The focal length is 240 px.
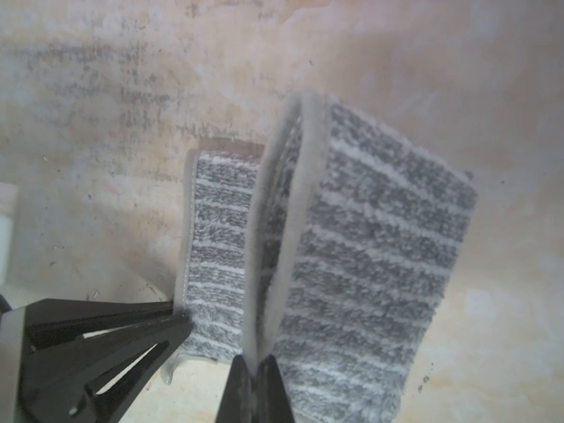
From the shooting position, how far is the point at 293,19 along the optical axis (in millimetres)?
141

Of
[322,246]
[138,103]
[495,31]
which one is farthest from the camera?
[138,103]

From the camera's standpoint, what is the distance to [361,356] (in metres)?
0.097

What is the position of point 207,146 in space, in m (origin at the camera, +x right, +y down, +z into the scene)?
(-0.050, -0.039, 0.154)

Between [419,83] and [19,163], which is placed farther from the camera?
[19,163]

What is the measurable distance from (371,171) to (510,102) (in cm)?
10.7

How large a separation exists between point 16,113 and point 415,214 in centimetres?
27.5

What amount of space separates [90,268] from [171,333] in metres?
0.096

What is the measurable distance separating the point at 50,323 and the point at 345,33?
0.692 ft

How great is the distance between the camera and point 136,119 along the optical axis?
15.8 centimetres

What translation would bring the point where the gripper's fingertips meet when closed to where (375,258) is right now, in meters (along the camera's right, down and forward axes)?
(0.041, -0.037, -0.003)

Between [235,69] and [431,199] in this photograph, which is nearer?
[431,199]

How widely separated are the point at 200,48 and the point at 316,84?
76 millimetres

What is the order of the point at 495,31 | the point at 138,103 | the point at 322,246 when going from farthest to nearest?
the point at 138,103 > the point at 495,31 > the point at 322,246

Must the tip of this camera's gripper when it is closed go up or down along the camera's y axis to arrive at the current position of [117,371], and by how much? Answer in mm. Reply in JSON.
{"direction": "down", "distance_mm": 33}

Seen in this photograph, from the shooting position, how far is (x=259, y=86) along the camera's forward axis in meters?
0.146

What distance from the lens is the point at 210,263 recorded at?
14.8 cm

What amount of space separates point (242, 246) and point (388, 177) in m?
0.090

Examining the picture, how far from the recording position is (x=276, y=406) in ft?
0.213

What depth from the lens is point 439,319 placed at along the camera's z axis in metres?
0.147

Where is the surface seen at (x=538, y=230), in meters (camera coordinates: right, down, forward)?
(0.135, 0.010, 0.137)

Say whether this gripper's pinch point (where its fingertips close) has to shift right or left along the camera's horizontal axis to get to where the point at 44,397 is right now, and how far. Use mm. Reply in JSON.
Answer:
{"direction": "left", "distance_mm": 88}

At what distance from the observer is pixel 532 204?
136 mm

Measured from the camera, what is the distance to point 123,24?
15.3 cm

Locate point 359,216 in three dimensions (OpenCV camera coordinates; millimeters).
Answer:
(27, 2, 85)

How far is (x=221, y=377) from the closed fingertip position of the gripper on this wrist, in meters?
0.104

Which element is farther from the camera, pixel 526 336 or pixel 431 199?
pixel 526 336
